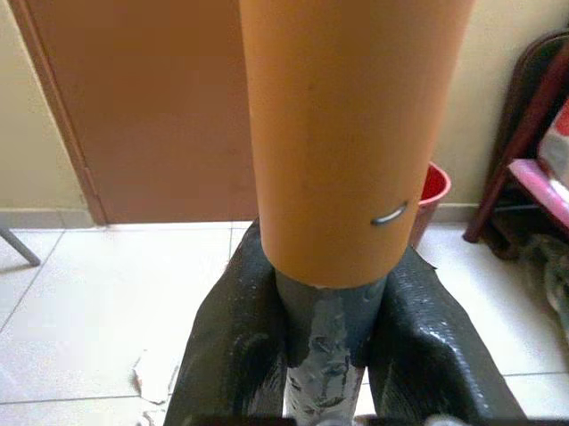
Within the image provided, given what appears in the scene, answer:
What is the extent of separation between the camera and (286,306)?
67 mm

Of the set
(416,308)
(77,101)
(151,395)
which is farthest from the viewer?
(77,101)

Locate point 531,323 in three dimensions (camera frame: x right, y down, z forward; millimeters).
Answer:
(675, 301, 970)

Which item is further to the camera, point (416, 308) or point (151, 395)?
point (151, 395)

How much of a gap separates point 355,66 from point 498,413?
0.055 meters

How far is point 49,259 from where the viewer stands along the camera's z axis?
1.114m

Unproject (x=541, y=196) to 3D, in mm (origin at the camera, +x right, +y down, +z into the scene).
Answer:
(650, -42, 898)

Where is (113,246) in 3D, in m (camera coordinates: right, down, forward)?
(-0.551, 0.108, 1.167)

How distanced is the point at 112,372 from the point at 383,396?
95.9 centimetres

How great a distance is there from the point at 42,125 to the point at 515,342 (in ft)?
4.625

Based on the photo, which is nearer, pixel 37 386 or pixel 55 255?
pixel 37 386

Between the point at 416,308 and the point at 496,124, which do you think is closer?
the point at 416,308

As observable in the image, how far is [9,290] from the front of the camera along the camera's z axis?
3.356ft

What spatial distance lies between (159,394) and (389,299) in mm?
900

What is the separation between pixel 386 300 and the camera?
6.6cm

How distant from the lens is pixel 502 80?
101.0 centimetres

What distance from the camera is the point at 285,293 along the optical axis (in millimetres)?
65

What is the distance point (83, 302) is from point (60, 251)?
247 mm

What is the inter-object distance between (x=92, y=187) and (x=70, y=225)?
0.610 feet

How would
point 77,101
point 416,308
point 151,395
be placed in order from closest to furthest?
point 416,308, point 151,395, point 77,101

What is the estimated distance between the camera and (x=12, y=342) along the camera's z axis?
0.905 metres

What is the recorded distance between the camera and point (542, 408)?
0.798 m

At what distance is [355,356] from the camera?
0.232 ft
